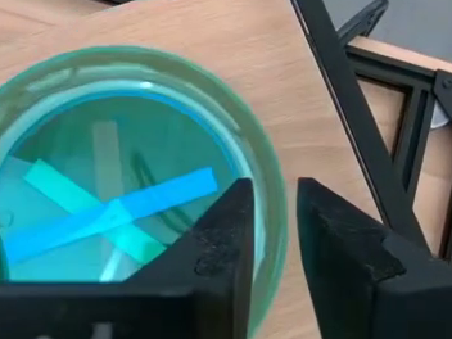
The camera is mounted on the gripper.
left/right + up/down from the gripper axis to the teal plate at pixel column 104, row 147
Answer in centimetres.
It's 7.7 centimeters to the left and 2.7 centimeters down in the gripper's frame.
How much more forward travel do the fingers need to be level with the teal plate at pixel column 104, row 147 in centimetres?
About 9.0 centimeters, forward only.
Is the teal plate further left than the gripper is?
Yes.
